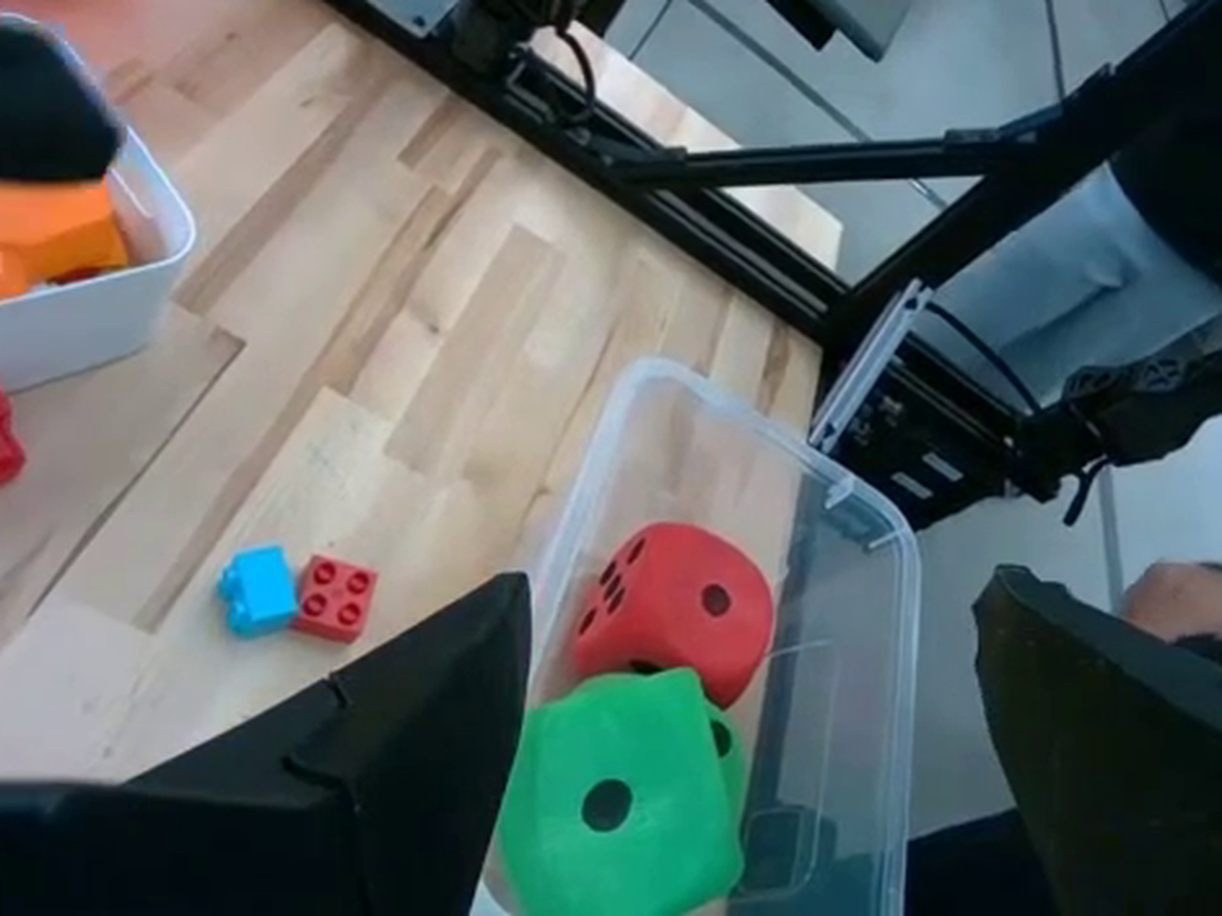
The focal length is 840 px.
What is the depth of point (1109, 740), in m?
0.076
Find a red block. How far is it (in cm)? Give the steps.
Position in the image: (335, 592)
Endpoints: (323, 638), (344, 563)
Size in the image = √((344 - 323)² + (638 - 563)²) = 78 px
Actual size ≈ 3.6 cm
Distance from the camera = focal length · actual size / size in the image = 840 · 3.6 / 78 = 38.8 cm
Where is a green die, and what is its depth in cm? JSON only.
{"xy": [618, 823], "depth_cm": 28.8}
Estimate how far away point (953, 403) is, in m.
0.773
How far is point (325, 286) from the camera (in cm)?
48.6
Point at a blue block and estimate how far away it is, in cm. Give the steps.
Position in the image: (255, 587)
Endpoints: (245, 550), (270, 632)
Size in the image = √((270 - 245)² + (632 - 550)²) = 86 px
Actual size ≈ 3.8 cm
Distance from the camera = focal length · actual size / size in the image = 840 · 3.8 / 86 = 37.1 cm
